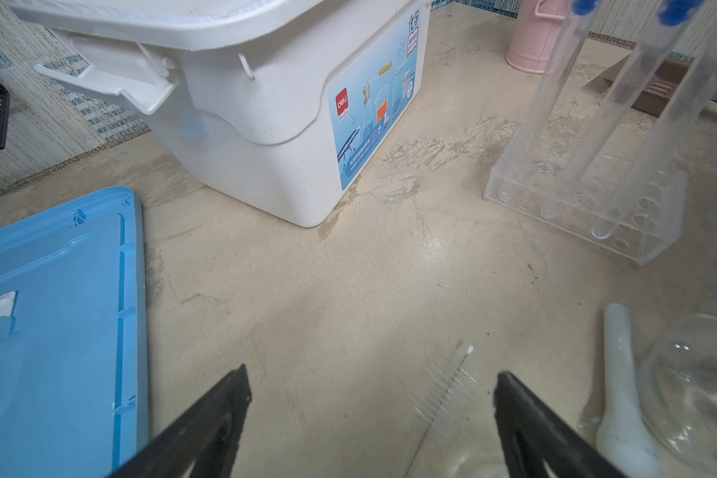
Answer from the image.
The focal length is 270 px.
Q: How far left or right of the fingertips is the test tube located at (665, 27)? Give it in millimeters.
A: Best guess: 151 mm to the right.
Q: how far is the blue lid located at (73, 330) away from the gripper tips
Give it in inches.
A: approx 11.0 in
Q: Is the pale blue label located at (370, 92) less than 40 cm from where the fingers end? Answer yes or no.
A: yes
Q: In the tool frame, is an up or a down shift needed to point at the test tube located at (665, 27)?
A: In the gripper's own frame, pointing straight at the test tube located at (665, 27) requires the gripper to move up.
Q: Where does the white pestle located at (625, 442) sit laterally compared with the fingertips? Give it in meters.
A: Close to 0.133 m to the right.
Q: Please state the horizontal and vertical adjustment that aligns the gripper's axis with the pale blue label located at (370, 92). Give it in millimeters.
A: Aligning the claw with the pale blue label located at (370, 92) in the gripper's frame takes 4 mm to the right and 84 mm up.
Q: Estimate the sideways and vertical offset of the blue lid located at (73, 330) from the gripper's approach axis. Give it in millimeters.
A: To center the blue lid located at (73, 330) on the tool axis, the gripper moves 245 mm to the left and 81 mm down.
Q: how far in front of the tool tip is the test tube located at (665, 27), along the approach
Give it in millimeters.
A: The test tube located at (665, 27) is 102 mm ahead.
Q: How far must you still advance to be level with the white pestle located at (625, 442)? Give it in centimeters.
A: Around 1.6 cm forward.
